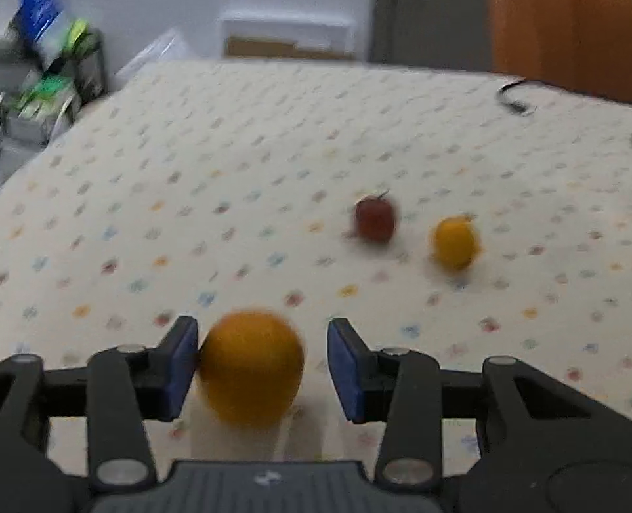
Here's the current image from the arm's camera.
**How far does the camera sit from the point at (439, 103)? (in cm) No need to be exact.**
about 43 centimetres

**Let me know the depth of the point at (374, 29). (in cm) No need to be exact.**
about 155 centimetres

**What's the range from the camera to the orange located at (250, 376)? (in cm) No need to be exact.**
about 13 centimetres

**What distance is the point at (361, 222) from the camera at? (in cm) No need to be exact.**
about 25 centimetres

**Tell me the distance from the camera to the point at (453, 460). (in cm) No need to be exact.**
about 16 centimetres

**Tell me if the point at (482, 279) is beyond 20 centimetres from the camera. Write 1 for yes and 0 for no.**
1

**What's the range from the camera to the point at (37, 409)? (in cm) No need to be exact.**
about 8 centimetres

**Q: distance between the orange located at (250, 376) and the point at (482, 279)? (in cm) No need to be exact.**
about 15 centimetres

